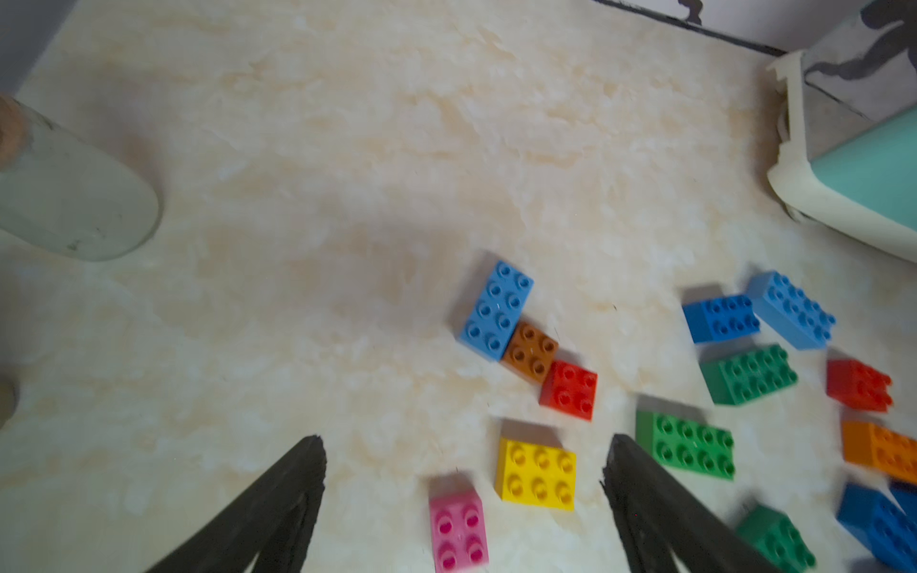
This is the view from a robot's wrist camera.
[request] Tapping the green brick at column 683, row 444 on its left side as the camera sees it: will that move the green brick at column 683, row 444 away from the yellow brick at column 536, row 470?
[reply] yes
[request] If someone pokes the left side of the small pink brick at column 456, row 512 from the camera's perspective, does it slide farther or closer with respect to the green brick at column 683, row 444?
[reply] closer
